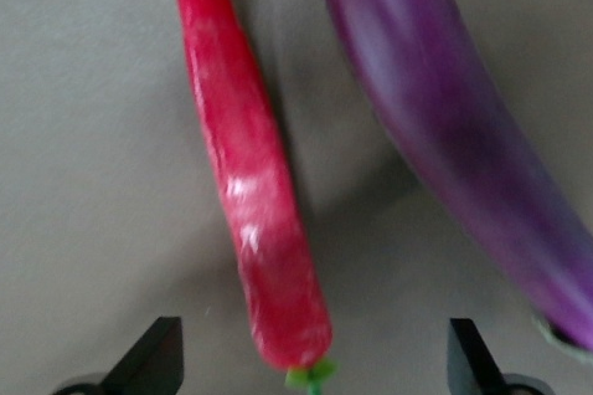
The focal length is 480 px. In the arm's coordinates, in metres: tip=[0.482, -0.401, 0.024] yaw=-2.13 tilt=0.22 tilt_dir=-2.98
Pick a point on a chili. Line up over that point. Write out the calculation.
Chili: at (243, 144)
Spot straight below the gripper: (314, 320)
Error right in the image ≈ -0.020 m
Error up in the image ≈ 0.064 m
Image right, in the arm's axes = (cos(yaw), sin(yaw)) = (cos(-2.13), sin(-2.13)) = (-0.531, -0.848)
Image up, in the arm's axes = (-sin(yaw), cos(yaw)) = (0.848, -0.531)
Move = error right * image right + error up * image up = -0.020 * (-0.531, -0.848) + 0.064 * (0.848, -0.531) = (0.065, -0.017) m
New position = tip + move = (0.482, -0.401) + (0.065, -0.017) = (0.547, -0.418) m
Length of the move = sqrt(0.065^2 + (-0.017)^2) = 0.067 m
Lined up to begin with (within 0.02 m)? 0.067 >= 0.02, so no
